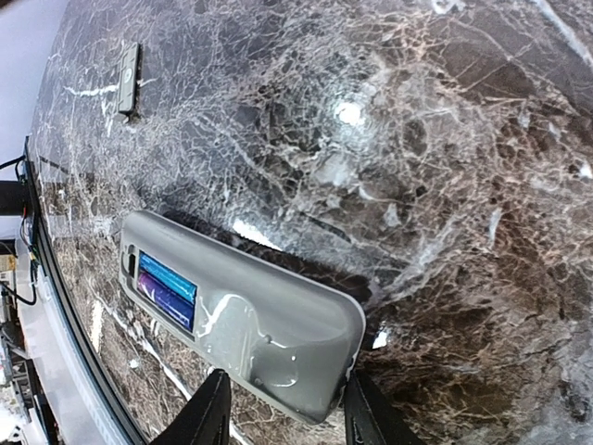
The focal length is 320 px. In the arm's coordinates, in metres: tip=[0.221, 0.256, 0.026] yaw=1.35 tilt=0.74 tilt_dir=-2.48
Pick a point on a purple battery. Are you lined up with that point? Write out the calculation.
Purple battery: pixel (168, 300)
Going straight down, the gripper lands at: (288, 384)
Gap right in the picture ≈ -0.059 m
Gap up in the picture ≈ 0.020 m
Picture right, in the arm's axes = (cos(yaw), sin(yaw)) = (cos(1.35), sin(1.35)) = (0.219, 0.976)
Picture up, in the arm's axes = (-sin(yaw), cos(yaw)) = (-0.976, 0.219)
Move = gap right · picture right + gap up · picture up = -0.059 · (0.219, 0.976) + 0.020 · (-0.976, 0.219) = (-0.032, -0.053) m
Target = tip + move = (0.221, 0.256) + (-0.032, -0.053) = (0.189, 0.203) m
Distance to move = √((-0.032)² + (-0.053)²) = 0.062 m
Lined up (within 0.02 m)? 0.062 ≥ 0.02, so no
